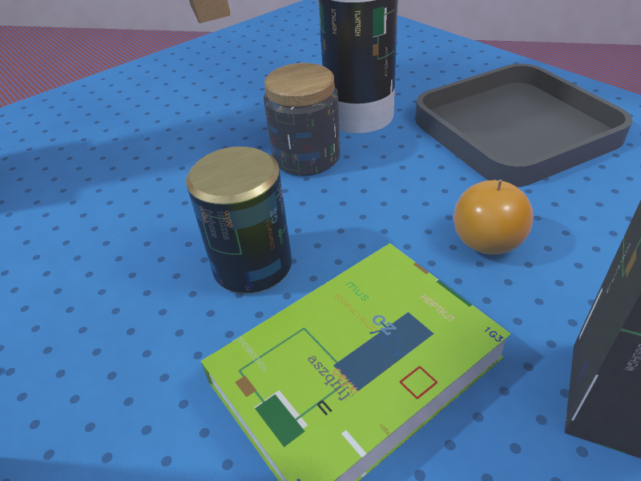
point (487, 357) observed depth (m): 0.38
true distance the can at (241, 218) to the jar at (303, 118) (m): 0.17
depth reading for the book at (353, 368) (m): 0.36
the tray at (521, 123) camera range (m): 0.63
deeper of the can at (241, 218) and the jar at (303, 118): jar
